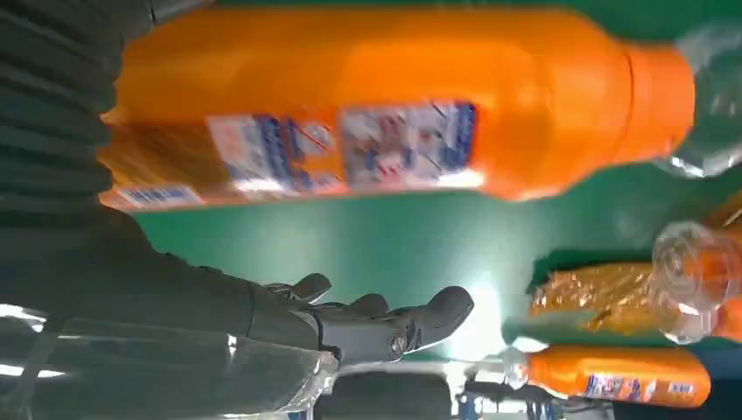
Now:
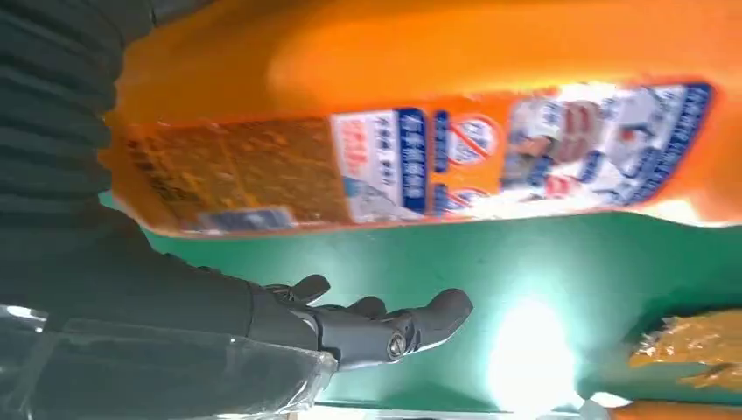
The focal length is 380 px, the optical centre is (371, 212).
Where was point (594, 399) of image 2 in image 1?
[516, 344]
